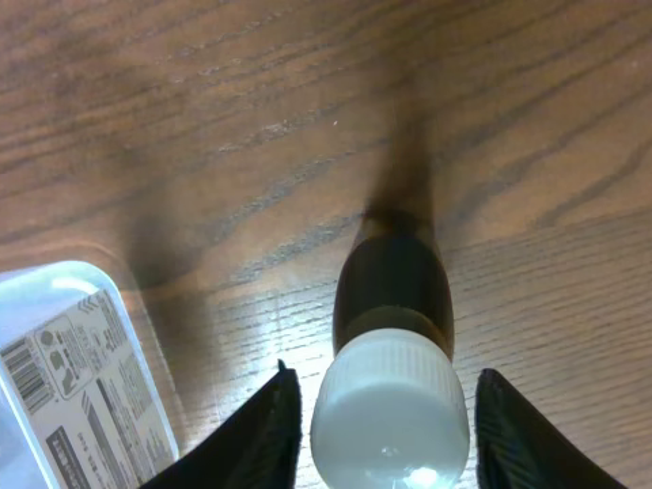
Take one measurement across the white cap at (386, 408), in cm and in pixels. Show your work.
Real size ~ 2.8 cm
Opposite edges: (315, 408), (465, 408)
Apparent size = 465 - 315 = 150 px
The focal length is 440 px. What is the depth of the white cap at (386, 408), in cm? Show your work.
Depth = focal length * real size / apparent size = 440 * 2.8 / 150 = 8.2 cm
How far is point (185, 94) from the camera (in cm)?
17.2
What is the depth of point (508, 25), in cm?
16.3
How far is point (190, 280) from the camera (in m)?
0.191
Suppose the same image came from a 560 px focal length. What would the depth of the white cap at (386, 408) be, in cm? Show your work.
Depth = focal length * real size / apparent size = 560 * 2.8 / 150 = 10.5 cm
